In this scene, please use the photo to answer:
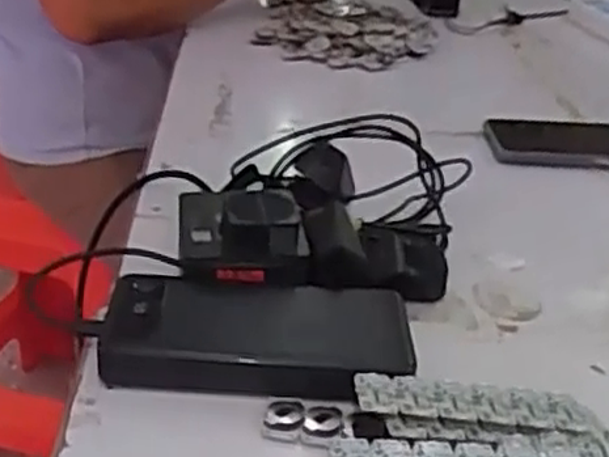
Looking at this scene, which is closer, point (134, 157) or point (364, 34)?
point (364, 34)

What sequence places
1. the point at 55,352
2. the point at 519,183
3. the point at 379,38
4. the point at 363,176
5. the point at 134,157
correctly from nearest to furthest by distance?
the point at 363,176 < the point at 519,183 < the point at 379,38 < the point at 134,157 < the point at 55,352

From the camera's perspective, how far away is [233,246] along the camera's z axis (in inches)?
18.86

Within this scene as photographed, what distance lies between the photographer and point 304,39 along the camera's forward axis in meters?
0.94

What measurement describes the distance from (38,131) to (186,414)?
2.558 feet

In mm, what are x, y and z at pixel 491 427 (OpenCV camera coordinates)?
(84, 90, 397)

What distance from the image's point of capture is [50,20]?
99.2 cm

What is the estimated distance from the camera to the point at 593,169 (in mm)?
715

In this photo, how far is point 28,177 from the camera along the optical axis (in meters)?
1.16

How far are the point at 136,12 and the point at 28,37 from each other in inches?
6.08

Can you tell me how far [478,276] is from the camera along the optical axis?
1.867 feet

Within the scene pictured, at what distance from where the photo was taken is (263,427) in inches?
15.90

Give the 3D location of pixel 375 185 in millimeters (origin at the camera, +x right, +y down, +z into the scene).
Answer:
(47, -29, 588)

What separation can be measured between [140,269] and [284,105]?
512 mm

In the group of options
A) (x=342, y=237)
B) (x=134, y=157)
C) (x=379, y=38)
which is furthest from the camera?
(x=134, y=157)

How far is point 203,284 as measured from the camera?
47.2 centimetres

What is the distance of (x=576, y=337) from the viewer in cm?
50.5

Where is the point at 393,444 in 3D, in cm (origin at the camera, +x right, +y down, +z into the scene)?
(3.9, 9.6, 38.7)

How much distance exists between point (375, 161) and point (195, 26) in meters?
0.52

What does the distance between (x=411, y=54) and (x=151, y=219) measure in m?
0.47

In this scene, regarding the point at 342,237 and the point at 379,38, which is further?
the point at 379,38

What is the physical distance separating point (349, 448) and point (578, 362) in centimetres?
15.8

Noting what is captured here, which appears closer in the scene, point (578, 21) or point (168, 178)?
point (168, 178)
